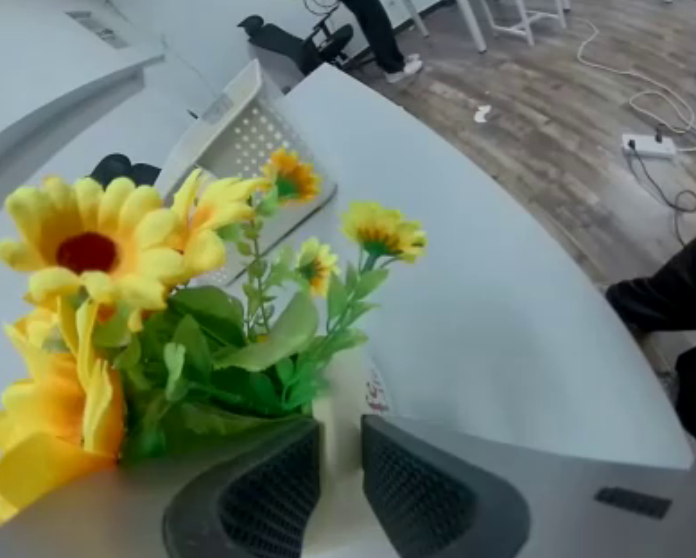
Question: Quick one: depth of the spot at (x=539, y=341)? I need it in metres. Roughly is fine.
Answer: ~0.14 metres

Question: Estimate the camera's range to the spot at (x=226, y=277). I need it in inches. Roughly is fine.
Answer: ~14 inches

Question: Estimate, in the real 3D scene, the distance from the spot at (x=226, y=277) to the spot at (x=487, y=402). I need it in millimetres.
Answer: ~344 millimetres

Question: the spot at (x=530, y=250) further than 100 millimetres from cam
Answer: yes

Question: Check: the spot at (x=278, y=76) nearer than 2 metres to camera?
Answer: no

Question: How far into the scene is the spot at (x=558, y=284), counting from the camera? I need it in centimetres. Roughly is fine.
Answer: ~15 centimetres

